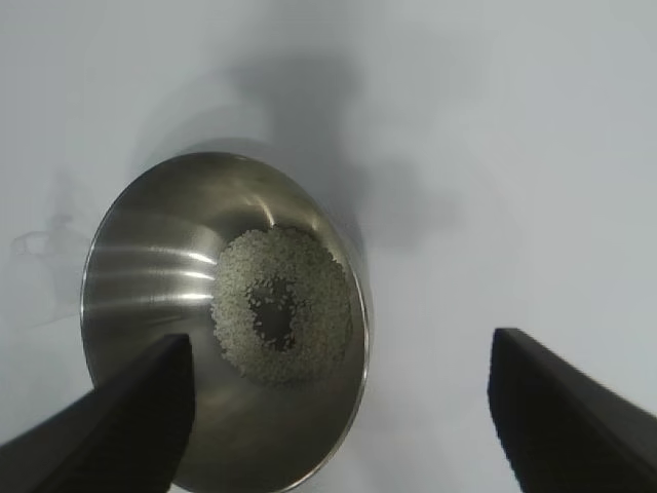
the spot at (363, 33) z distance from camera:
37 centimetres
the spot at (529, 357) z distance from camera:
10 centimetres
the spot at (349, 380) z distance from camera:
33 centimetres
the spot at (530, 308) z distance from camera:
33 centimetres
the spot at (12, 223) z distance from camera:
49 centimetres
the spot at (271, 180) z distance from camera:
32 centimetres
